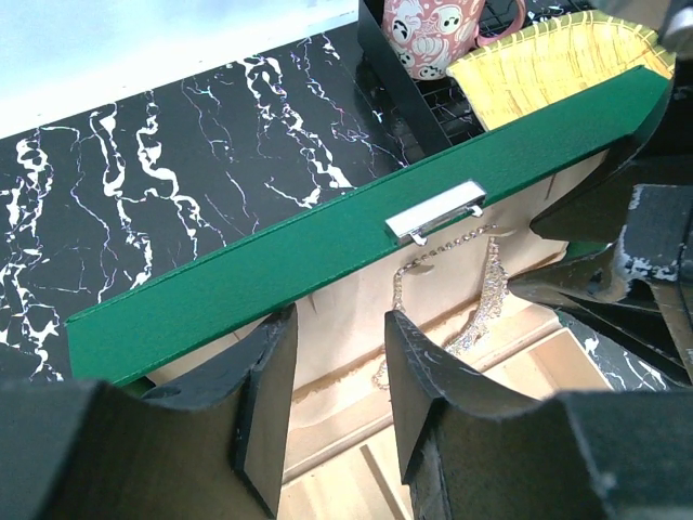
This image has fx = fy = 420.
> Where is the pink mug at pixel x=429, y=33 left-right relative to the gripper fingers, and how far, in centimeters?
Right: 7.0 cm
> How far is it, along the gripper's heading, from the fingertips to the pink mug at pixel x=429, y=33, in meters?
0.304 m
